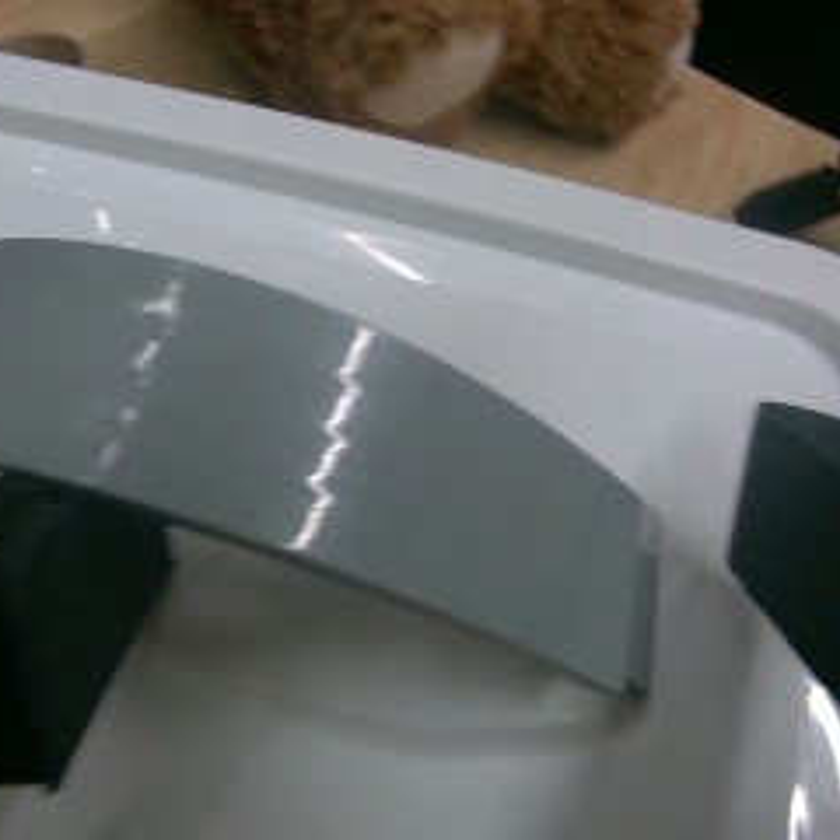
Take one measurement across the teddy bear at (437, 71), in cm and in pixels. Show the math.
True size ≈ 18.8 cm
Endpoints: (250, 71), (673, 71)
Apparent size = 673 − 250 = 423 px
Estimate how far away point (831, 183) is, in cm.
31.6
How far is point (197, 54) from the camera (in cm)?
38.3
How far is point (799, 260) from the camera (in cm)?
16.2
